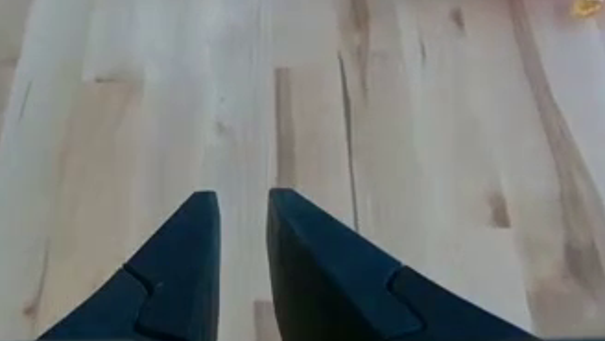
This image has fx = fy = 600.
Report the depth value at the spot at pixel (176, 170). (Unit: cm)

36.3 centimeters

From the spot at pixel (539, 194), how far is the spot at pixel (438, 262)? (Unit: cm)

7.7 centimeters

Quick one: the spot at pixel (543, 69) nearer the lens than the spot at pixel (438, 262)? Write 1 for yes and 0 for no.

0

At what distance from the camera does the spot at pixel (342, 142) appear? (Unit: cm)

38.3 centimeters

